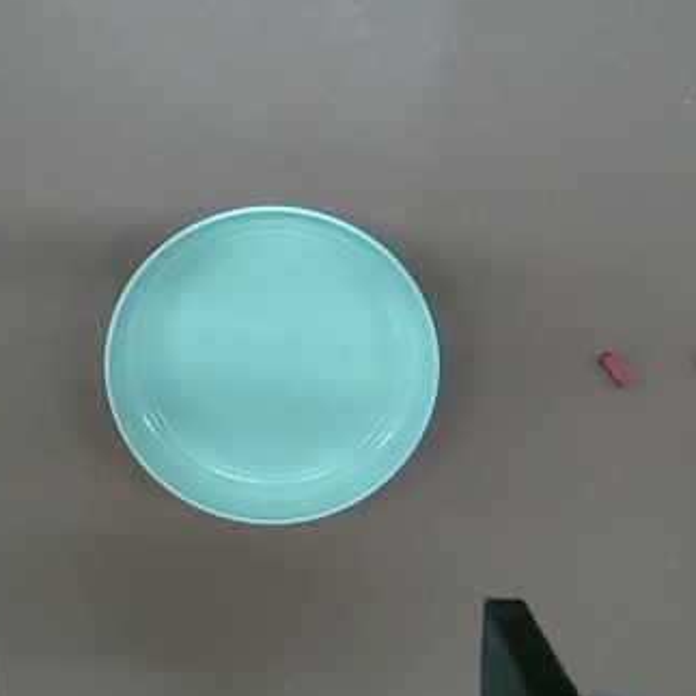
Prompt: How far ahead of the fingertips is the green plate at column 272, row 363, measured along the gripper's pointing direction?
Response: 35.4 cm.

